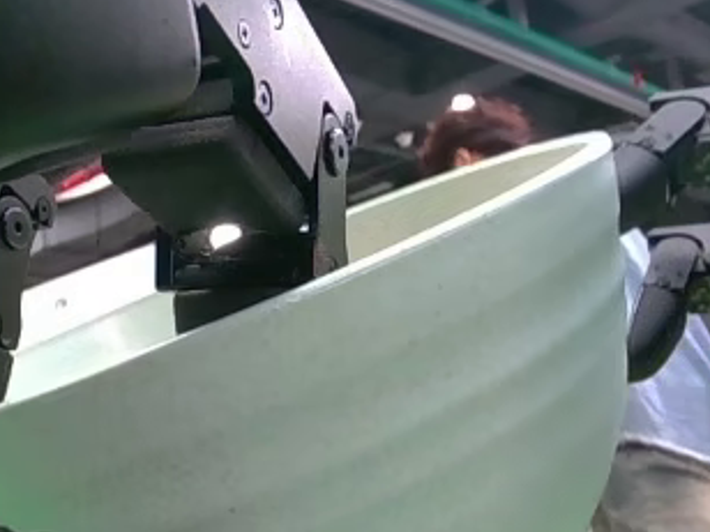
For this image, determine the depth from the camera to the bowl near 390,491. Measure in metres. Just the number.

0.123

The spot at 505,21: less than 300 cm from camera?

Nope.

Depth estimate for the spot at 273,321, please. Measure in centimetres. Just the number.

11.2

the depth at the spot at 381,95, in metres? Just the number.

5.410

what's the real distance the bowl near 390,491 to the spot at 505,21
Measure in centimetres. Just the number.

506.8

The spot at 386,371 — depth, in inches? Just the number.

4.7

